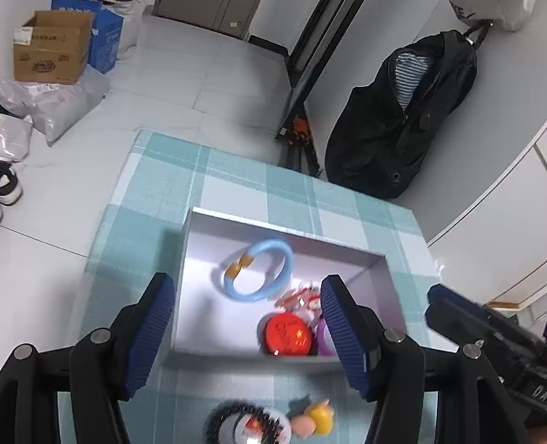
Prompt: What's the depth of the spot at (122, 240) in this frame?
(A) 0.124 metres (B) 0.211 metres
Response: B

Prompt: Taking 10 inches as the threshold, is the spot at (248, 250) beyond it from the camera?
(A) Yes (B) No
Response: B

